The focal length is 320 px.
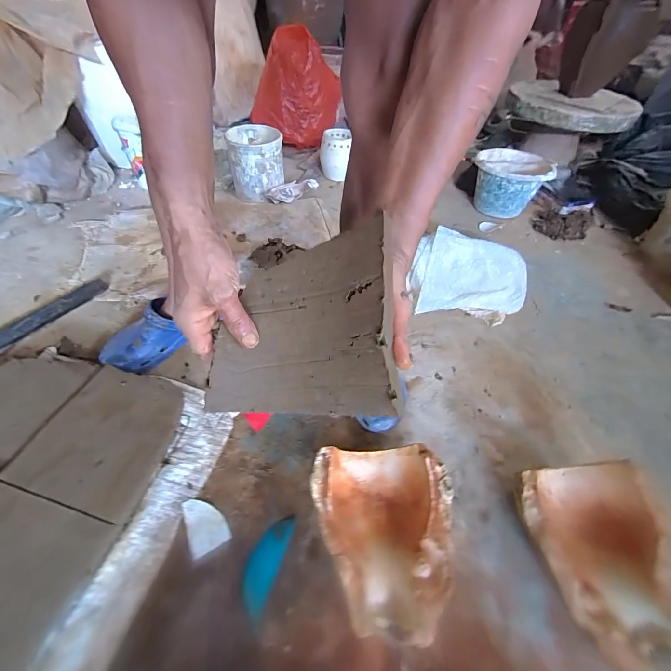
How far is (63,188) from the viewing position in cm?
99.6

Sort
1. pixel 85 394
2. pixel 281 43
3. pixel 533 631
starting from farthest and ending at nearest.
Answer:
1. pixel 281 43
2. pixel 85 394
3. pixel 533 631

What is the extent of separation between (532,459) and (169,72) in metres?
0.726

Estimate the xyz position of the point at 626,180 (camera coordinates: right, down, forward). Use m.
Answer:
(0.995, -0.532, 1.085)

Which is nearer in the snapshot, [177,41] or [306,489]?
[177,41]

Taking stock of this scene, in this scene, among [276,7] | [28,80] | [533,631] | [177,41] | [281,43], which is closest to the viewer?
[177,41]

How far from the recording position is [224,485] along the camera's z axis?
522 millimetres

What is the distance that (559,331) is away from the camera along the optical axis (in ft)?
2.636

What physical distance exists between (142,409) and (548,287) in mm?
1023

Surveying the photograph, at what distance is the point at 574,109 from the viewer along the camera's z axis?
3.621 feet

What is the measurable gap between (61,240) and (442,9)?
1.066 metres

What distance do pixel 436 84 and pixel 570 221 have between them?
3.368ft

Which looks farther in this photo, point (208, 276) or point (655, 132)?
point (655, 132)

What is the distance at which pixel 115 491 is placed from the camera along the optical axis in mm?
442

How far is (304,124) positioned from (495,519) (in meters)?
1.412

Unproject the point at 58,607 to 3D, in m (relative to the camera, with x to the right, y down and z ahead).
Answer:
(-0.335, 0.328, 0.383)

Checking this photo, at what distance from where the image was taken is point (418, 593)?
40.6 centimetres

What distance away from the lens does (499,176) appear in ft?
3.338

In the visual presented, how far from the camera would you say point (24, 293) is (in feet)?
2.500

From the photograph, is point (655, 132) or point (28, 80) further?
point (655, 132)

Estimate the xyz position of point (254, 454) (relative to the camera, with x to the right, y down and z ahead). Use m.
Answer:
(-0.142, 0.209, 0.556)

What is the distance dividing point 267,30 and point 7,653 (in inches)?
85.85

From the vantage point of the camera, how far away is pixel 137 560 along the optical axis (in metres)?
0.448
